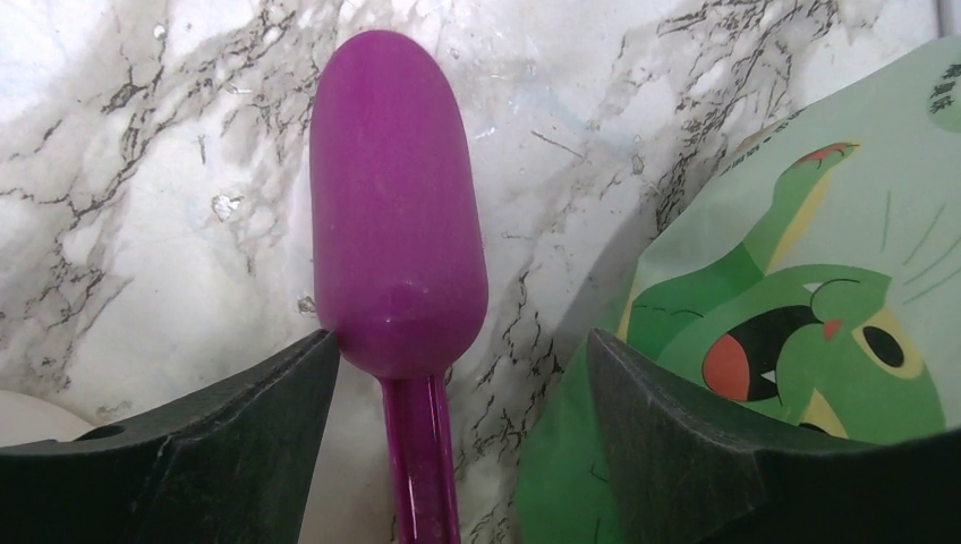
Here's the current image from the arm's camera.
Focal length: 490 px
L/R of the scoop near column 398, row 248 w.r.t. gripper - Left.
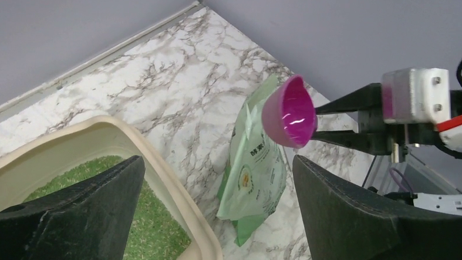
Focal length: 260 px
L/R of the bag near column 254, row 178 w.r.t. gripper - Right.
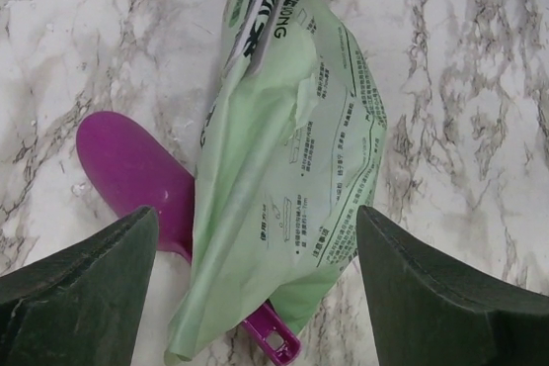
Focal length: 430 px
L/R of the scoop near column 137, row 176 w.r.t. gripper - Left.
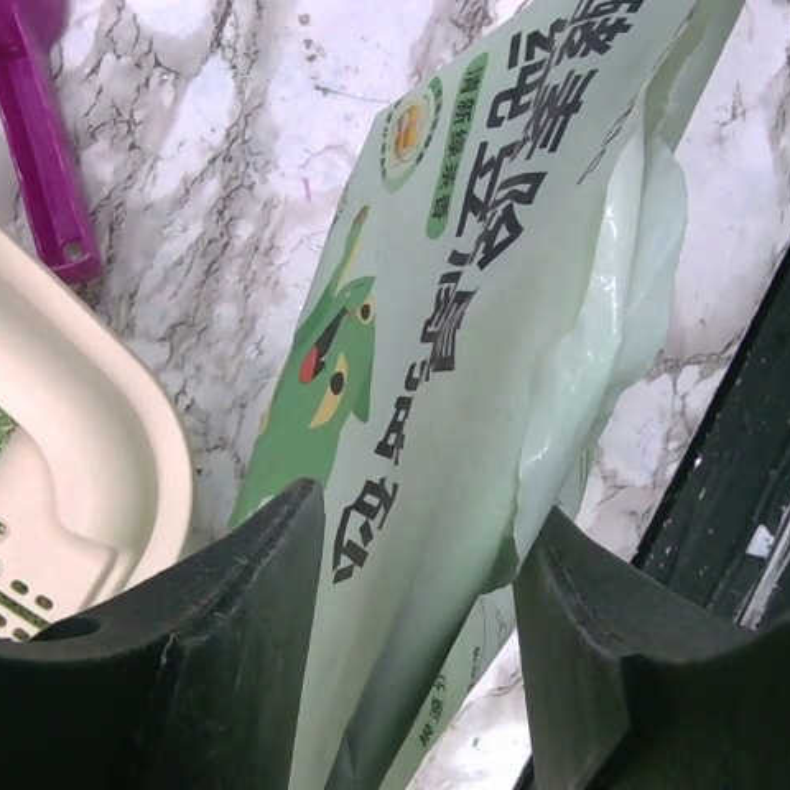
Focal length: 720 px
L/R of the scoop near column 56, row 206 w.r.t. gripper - Left.
